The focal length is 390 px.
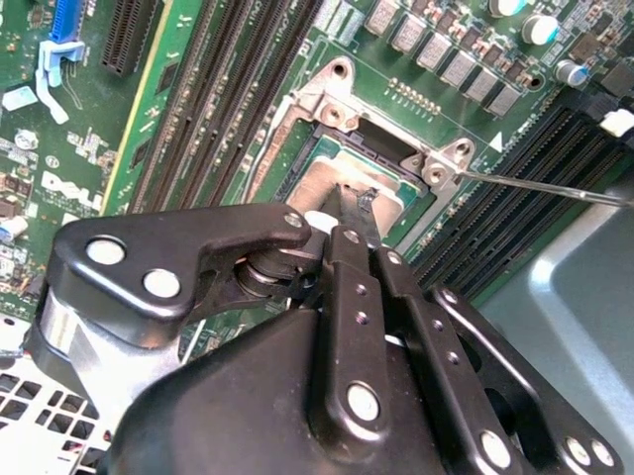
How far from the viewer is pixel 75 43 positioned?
0.130m

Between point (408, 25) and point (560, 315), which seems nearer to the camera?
point (408, 25)

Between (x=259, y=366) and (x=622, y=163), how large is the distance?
0.166 m

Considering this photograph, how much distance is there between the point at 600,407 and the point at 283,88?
153 millimetres

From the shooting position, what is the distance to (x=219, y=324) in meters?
0.205

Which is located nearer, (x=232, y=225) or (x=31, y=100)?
(x=232, y=225)

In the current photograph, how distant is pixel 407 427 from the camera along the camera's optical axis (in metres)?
0.070

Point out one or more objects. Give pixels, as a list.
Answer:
- thin silver wire lever (540, 187)

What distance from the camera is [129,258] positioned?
69 millimetres

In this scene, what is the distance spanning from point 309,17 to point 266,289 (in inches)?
3.48

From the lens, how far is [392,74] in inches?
5.39

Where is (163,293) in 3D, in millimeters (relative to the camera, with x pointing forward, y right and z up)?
(66, -26, -10)

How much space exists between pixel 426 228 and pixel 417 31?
0.079m

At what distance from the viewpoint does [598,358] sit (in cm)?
13.9

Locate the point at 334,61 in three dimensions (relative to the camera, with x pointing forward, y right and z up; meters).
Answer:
(0.134, 0.006, 0.059)

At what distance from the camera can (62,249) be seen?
6.4 centimetres

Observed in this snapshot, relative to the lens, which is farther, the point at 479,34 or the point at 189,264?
the point at 479,34

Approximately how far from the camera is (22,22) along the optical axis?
4.28 inches
